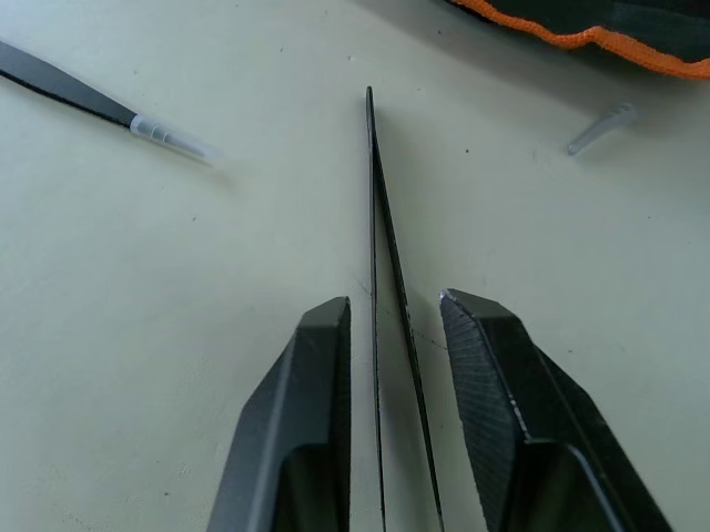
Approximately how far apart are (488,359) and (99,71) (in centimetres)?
13.3

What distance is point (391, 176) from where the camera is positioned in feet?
0.395

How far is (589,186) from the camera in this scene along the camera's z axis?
0.122m

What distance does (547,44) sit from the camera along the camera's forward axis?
5.57 inches

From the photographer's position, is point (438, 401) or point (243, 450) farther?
point (438, 401)

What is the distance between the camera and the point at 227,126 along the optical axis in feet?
0.401

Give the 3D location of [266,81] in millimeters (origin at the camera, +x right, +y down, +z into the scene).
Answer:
(-26, -54, 128)

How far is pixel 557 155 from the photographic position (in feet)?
0.410

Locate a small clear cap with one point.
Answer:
(599,126)

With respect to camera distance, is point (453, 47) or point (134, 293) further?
point (453, 47)

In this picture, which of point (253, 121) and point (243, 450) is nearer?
point (243, 450)

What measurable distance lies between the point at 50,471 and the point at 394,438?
0.236 ft

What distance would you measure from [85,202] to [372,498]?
0.329 ft

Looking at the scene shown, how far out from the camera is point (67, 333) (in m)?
0.099

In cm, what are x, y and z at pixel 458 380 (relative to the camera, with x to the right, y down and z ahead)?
(2.1, 2.3, 8.7)

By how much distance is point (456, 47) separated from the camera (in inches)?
5.50

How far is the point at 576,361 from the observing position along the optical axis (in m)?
0.105

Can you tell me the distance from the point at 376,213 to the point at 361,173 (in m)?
0.012
